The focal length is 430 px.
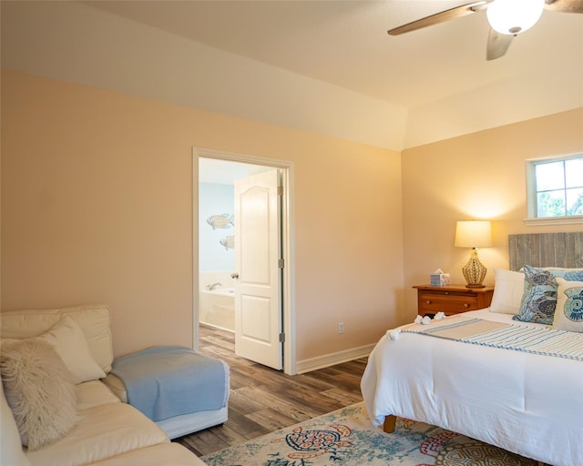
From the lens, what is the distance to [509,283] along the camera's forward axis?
3.60 metres

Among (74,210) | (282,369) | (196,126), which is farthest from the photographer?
(282,369)

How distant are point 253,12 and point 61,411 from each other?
2527 millimetres

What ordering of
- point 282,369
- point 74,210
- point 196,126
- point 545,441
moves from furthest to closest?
point 282,369 > point 196,126 > point 74,210 > point 545,441

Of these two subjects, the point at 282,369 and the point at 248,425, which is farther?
the point at 282,369

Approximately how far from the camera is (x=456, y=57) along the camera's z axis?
3506 millimetres

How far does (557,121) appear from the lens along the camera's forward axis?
3941 millimetres

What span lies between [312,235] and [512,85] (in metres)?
2.36

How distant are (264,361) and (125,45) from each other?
3174 millimetres

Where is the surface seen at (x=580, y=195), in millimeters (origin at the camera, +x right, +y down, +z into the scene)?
(2655, -347, 3910)

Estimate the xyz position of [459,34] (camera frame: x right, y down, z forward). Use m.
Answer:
(1.22, -1.45, 3.10)

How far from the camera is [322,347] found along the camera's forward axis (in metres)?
4.43

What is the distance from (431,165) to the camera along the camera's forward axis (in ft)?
16.3

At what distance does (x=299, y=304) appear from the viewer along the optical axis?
4258mm

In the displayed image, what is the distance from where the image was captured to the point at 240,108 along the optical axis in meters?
3.78

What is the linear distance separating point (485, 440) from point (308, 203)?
8.83ft

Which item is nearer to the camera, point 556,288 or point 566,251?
point 556,288

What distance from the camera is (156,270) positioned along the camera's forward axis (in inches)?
131

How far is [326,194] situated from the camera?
14.9 ft

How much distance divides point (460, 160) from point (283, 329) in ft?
8.71

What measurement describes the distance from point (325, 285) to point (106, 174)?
2.41 meters

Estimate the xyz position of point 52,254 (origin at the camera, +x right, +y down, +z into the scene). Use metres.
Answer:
(-1.61, 0.14, 2.88)

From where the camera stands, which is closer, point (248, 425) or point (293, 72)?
point (248, 425)
